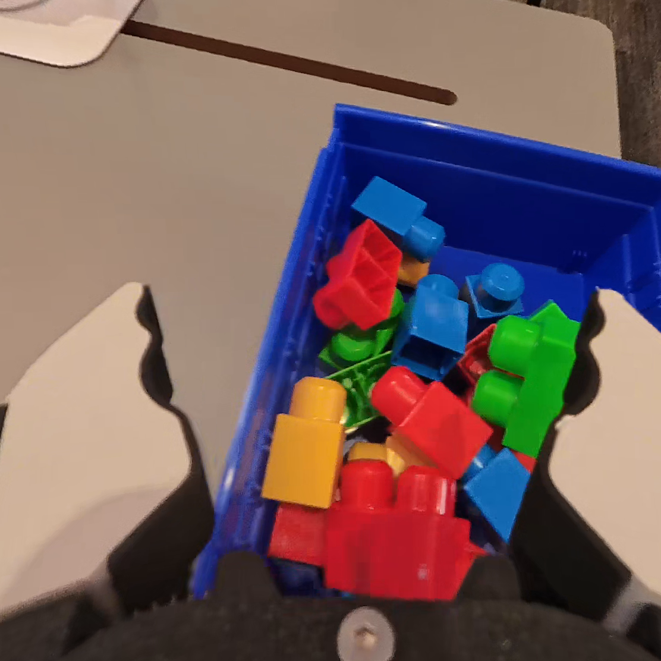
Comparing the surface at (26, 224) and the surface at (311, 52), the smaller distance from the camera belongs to the surface at (26, 224).
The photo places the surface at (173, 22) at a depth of 17.5 inches.
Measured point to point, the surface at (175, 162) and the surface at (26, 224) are 4.4 inches apart.
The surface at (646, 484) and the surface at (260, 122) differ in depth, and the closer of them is the surface at (646, 484).
